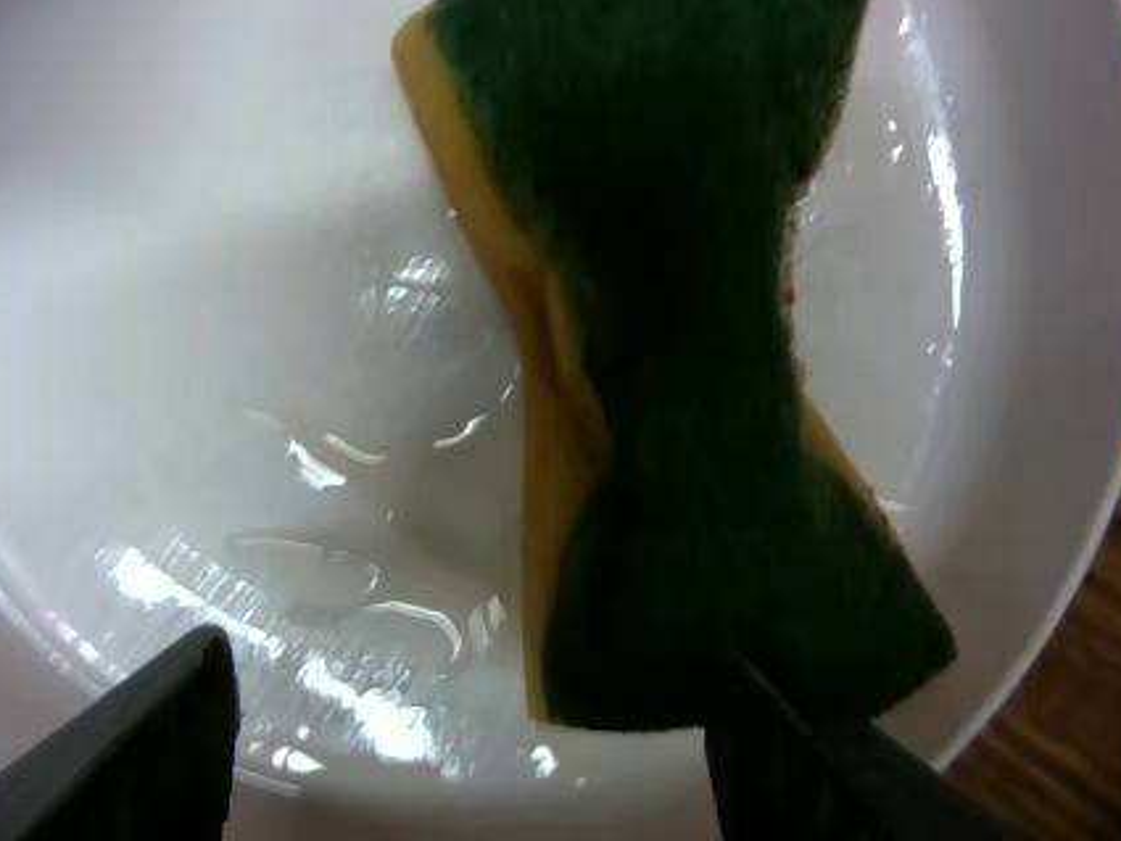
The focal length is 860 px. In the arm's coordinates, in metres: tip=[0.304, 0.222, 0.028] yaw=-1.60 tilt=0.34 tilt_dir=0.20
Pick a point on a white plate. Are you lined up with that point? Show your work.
White plate: pixel (101, 357)
Spot straight below the gripper: (484, 574)
Error right in the picture ≈ -0.059 m
Error up in the picture ≈ 0.031 m
Picture right, in the arm's axes = (cos(yaw), sin(yaw)) = (cos(-1.60), sin(-1.60)) = (-0.029, -1.000)
Picture up, in the arm's axes = (-sin(yaw), cos(yaw)) = (1.000, -0.029)
Move = error right × picture right + error up × picture up = -0.059 × (-0.029, -1.000) + 0.031 × (1.000, -0.029) = (0.033, 0.058) m
Goal = tip + move = (0.304, 0.222) + (0.033, 0.058) = (0.337, 0.280) m
Length of the move = √(0.033² + 0.058²) = 0.067 m
Lined up (within 0.02 m)? 0.067 ≥ 0.02, so no
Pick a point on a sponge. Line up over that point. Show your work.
Sponge: pixel (623, 77)
Spot straight below the gripper: (484, 574)
Error right in the picture ≈ 0.016 m
Error up in the picture ≈ 0.064 m
Picture right, in the arm's axes = (cos(yaw), sin(yaw)) = (cos(-1.60), sin(-1.60)) = (-0.029, -1.000)
Picture up, in the arm's axes = (-sin(yaw), cos(yaw)) = (1.000, -0.029)
Move = error right × picture right + error up × picture up = 0.016 × (-0.029, -1.000) + 0.064 × (1.000, -0.029) = (0.064, -0.018) m
Goal = tip + move = (0.304, 0.222) + (0.064, -0.018) = (0.368, 0.204) m
Length of the move = √(0.064² + (-0.018)²) = 0.066 m
Lined up before moving (within 0.02 m)? 0.066 ≥ 0.02, so no
